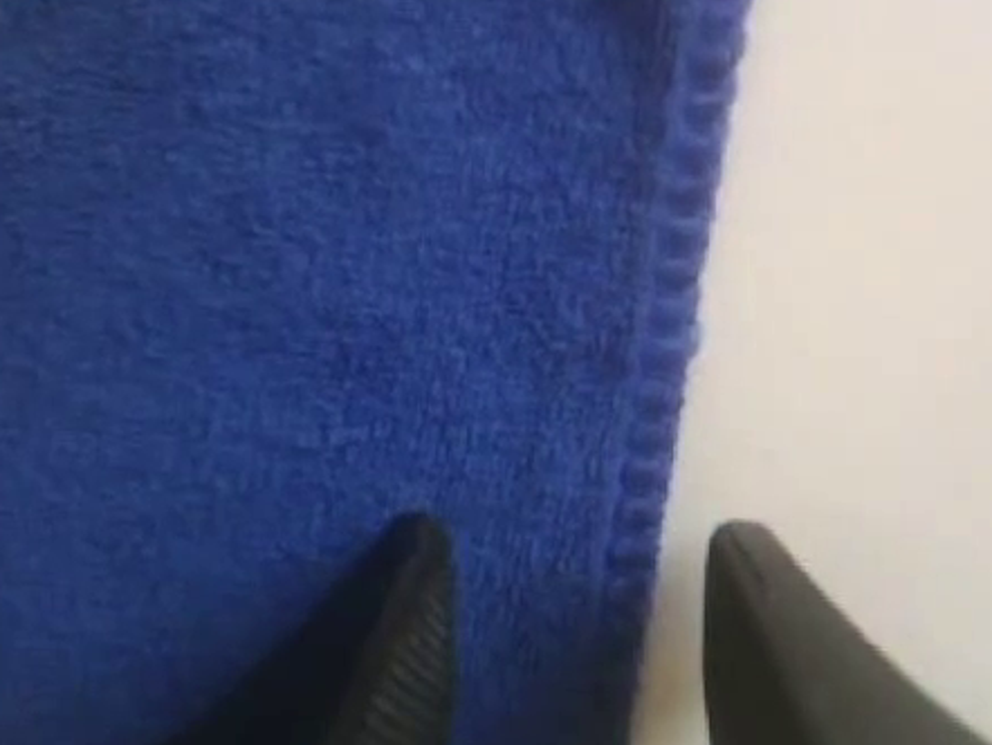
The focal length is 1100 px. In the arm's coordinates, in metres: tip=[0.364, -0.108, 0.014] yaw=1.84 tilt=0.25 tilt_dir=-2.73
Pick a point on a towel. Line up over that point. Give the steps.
Towel: at (290, 142)
Going straight down, the gripper lands at: (571, 557)
Gap right in the picture ≈ -0.035 m
Gap up in the picture ≈ 0.050 m
Picture right, in the arm's axes = (cos(yaw), sin(yaw)) = (cos(1.84), sin(1.84)) = (-0.266, 0.964)
Picture up, in the arm's axes = (-sin(yaw), cos(yaw)) = (-0.964, -0.266)
Move = gap right × picture right + gap up × picture up = -0.035 × (-0.266, 0.964) + 0.050 × (-0.964, -0.266) = (-0.039, -0.047) m
Target = tip + move = (0.364, -0.108) + (-0.039, -0.047) = (0.325, -0.155) m
Length of the move = √((-0.039)² + (-0.047)²) = 0.061 m
Lined up already (within 0.02 m)? 0.061 ≥ 0.02, so no
